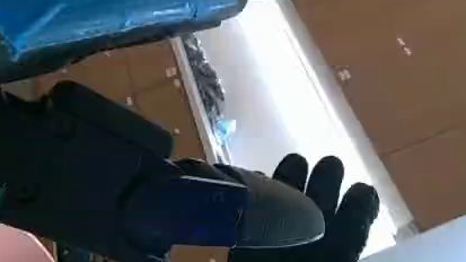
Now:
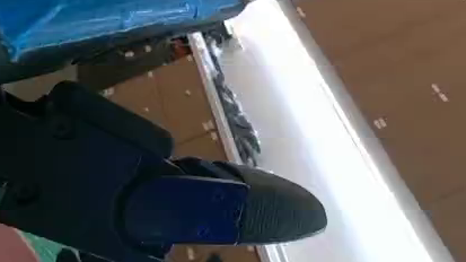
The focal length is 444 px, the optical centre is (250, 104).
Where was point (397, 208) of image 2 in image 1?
[357, 158]
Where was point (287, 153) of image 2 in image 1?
[251, 102]
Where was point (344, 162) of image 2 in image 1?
[308, 112]
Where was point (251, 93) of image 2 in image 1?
[216, 40]
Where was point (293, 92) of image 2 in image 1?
[260, 40]
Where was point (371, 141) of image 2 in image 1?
[335, 92]
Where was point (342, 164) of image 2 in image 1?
[305, 114]
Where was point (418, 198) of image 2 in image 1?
[377, 148]
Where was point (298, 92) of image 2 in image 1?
[264, 40]
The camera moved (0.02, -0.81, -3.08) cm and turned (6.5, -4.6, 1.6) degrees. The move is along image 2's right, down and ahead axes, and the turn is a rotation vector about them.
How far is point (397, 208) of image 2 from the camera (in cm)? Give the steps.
Match in image 1: (357, 158)
Lens distortion: small
Without the rotation = (357, 158) rotated by (-6.5, 4.6, -1.6) degrees = (400, 208)
Disparity in x = 400 - 397 = 3 px, too small to triangulate
Depth: about 183.7 cm
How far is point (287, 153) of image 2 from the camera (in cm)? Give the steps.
Match in image 1: (251, 102)
Lens distortion: small
Without the rotation = (251, 102) rotated by (-6.5, 4.6, -1.6) degrees = (288, 152)
Disparity in x = 288 - 287 = 1 px, too small to triangulate
Depth: about 242.1 cm
